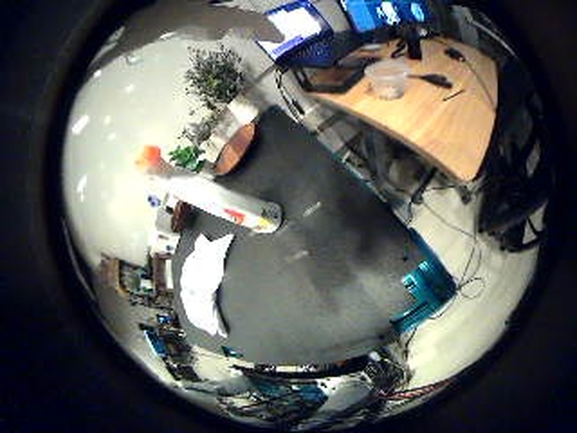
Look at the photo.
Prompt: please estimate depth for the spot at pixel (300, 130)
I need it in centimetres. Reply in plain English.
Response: From where the picture was taken, the spot at pixel (300, 130) is about 39.4cm away.

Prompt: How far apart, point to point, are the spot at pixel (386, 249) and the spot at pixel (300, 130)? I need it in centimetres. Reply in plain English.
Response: distance from the spot at pixel (386, 249) to the spot at pixel (300, 130) is roughly 36.9cm

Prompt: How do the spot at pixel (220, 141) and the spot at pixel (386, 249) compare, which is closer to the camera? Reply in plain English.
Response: The spot at pixel (220, 141) and the spot at pixel (386, 249) differ in depth, and the closer of them is the spot at pixel (386, 249).

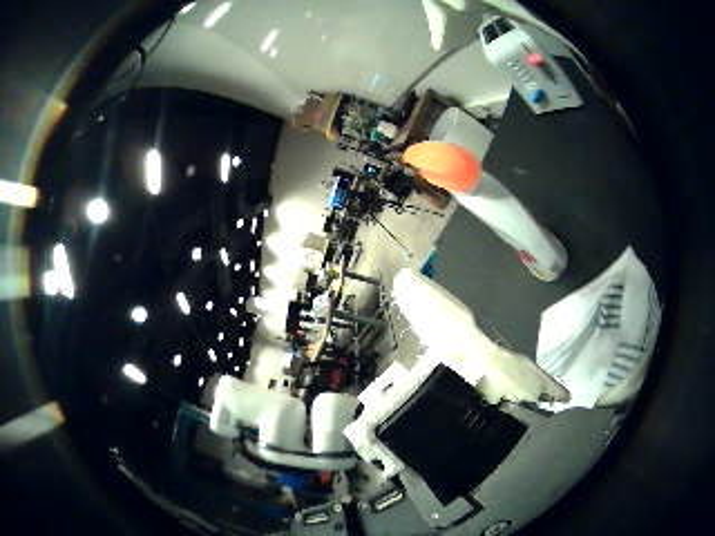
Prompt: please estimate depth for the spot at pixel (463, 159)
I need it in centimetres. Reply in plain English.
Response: From where the picture was taken, the spot at pixel (463, 159) is about 9.5cm away.

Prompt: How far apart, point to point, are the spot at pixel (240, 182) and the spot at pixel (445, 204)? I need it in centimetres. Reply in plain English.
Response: distance from the spot at pixel (240, 182) to the spot at pixel (445, 204) is roughly 497.8cm

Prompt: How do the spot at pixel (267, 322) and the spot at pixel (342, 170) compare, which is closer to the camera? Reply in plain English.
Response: The spot at pixel (267, 322) and the spot at pixel (342, 170) differ in depth, and the closer of them is the spot at pixel (342, 170).

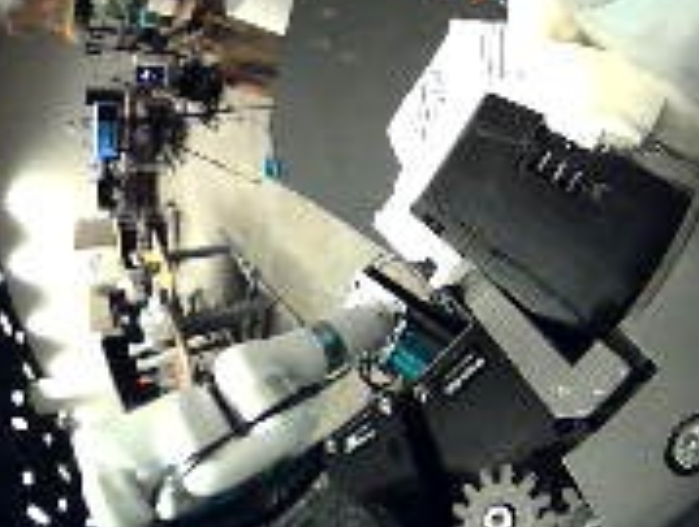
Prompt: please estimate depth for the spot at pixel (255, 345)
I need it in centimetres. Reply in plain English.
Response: From where the picture was taken, the spot at pixel (255, 345) is about 44.2cm away.

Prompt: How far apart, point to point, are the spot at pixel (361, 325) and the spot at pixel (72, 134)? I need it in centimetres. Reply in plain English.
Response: distance from the spot at pixel (361, 325) to the spot at pixel (72, 134) is roughly 575.7cm

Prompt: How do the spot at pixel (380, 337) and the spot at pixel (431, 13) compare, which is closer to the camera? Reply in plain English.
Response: The spot at pixel (380, 337) and the spot at pixel (431, 13) differ in depth, and the closer of them is the spot at pixel (431, 13).

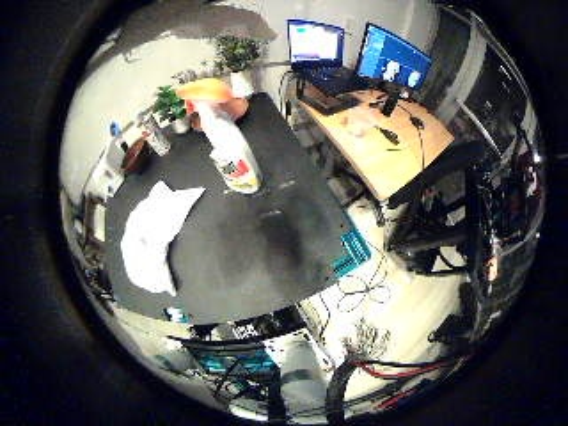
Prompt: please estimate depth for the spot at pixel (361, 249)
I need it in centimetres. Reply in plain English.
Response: From where the picture was taken, the spot at pixel (361, 249) is about 31.1cm away.

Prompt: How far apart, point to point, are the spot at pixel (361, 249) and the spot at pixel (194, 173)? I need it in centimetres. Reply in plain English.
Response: distance from the spot at pixel (361, 249) to the spot at pixel (194, 173) is roughly 55.3cm

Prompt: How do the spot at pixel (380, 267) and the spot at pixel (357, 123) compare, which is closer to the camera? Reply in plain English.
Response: The spot at pixel (380, 267) and the spot at pixel (357, 123) differ in depth, and the closer of them is the spot at pixel (357, 123).

